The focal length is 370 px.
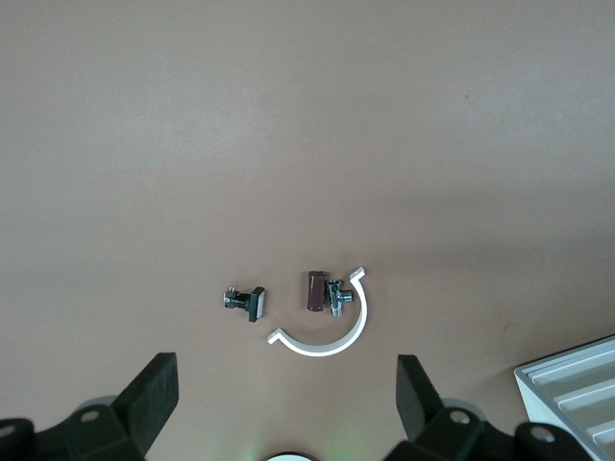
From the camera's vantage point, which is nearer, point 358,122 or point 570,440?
point 570,440

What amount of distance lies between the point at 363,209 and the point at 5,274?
0.610m

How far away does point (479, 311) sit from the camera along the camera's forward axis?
0.623m

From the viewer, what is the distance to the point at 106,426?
100mm

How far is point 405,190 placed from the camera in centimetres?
58.2

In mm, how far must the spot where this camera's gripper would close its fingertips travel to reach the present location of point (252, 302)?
439

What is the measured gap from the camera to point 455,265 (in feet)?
1.988

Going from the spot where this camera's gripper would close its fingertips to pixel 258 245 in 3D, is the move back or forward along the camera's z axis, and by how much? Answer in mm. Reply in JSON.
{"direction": "forward", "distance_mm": 441}

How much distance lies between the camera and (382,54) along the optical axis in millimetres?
541

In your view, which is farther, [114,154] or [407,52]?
[114,154]

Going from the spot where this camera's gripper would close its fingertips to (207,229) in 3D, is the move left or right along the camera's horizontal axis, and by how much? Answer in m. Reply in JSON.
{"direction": "left", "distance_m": 0.157}

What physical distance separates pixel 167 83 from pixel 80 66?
0.133 metres

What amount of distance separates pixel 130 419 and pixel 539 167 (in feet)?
2.081

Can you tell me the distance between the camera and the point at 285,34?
0.538m

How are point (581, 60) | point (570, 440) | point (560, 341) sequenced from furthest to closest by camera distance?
point (560, 341) → point (581, 60) → point (570, 440)

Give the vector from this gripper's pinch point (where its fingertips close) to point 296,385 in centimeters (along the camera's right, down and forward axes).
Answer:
(-1.5, 20.5, 49.3)

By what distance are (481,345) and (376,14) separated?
0.554 metres

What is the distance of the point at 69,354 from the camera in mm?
653

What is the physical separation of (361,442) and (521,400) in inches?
11.59

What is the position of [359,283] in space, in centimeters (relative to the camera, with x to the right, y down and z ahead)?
(7.8, 7.8, 59.1)

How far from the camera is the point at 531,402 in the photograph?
594mm

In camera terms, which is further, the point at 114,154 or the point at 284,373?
the point at 284,373

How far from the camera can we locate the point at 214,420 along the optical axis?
67.6 centimetres

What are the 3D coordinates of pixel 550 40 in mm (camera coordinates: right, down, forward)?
(346, -280, 533)

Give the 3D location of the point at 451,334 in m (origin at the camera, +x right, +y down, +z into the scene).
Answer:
(0.240, 0.171, 0.632)

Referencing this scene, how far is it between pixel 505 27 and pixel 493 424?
657mm

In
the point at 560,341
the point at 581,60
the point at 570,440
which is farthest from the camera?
the point at 560,341
